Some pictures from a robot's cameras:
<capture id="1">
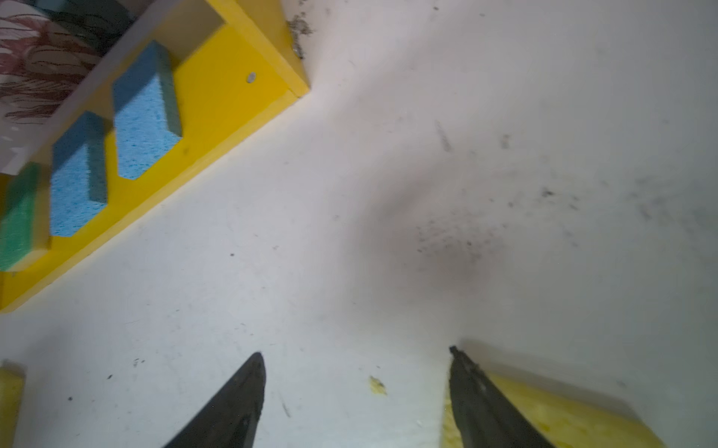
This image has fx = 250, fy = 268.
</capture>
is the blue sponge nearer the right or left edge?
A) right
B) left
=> B)
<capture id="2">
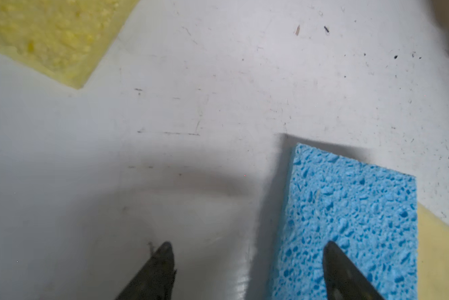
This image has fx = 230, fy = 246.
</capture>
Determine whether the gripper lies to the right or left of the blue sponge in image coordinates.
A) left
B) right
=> A)
